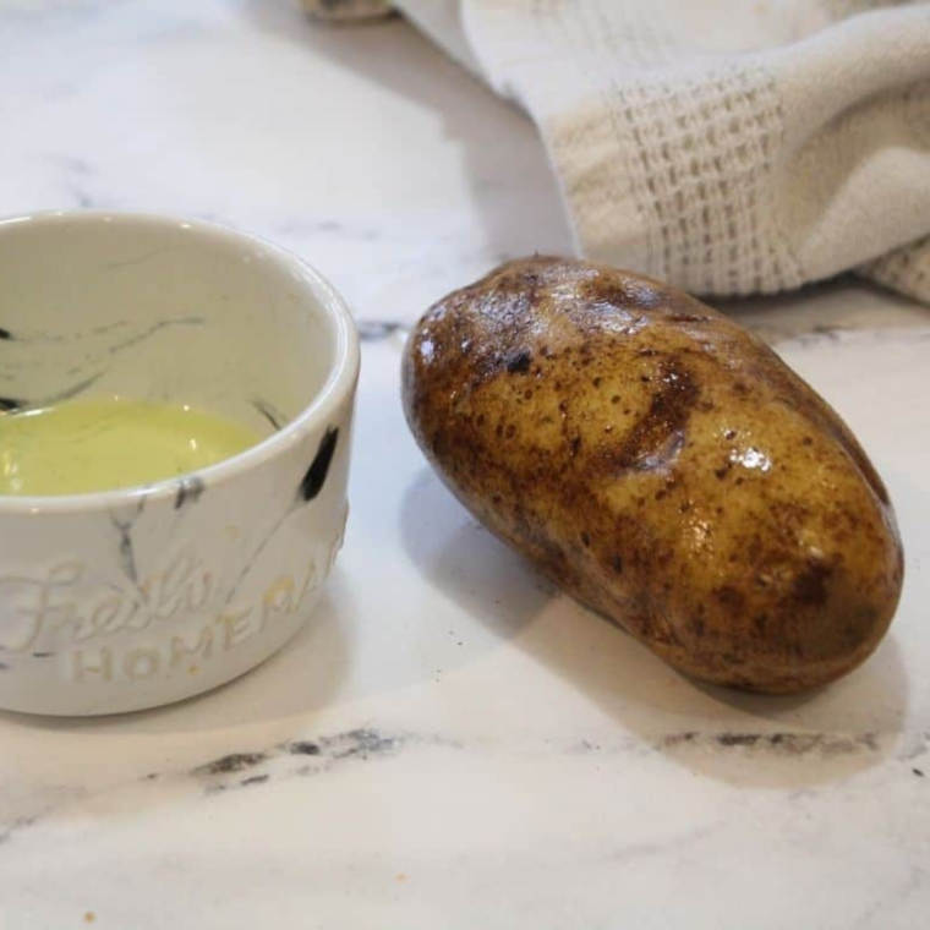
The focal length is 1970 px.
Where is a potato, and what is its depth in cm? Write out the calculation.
Pixel: (657, 470)
Edge pixels: (437, 305), (881, 635)
Size in the image = √((881 - 437)² + (635 - 305)²) = 553 px
Actual size ≈ 11.3 cm
Distance = focal length · actual size / size in the image = 1970 · 11.3 / 553 = 40.3 cm
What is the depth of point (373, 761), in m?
0.397
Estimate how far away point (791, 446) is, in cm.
39.2
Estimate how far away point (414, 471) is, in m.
0.475
